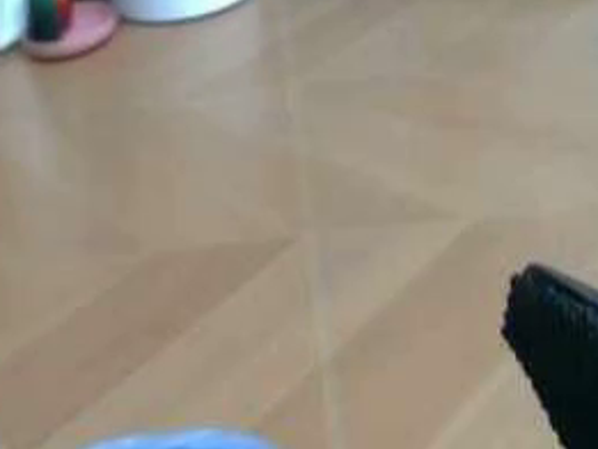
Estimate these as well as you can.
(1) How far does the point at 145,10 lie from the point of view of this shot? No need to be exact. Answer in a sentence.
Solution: I'd estimate 1591 millimeters.
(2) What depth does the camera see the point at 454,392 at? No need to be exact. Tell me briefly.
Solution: 774 millimeters.
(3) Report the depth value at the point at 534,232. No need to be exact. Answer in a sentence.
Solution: It's about 967 millimeters away.
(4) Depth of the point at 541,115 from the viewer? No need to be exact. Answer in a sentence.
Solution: That's 1182 millimeters.
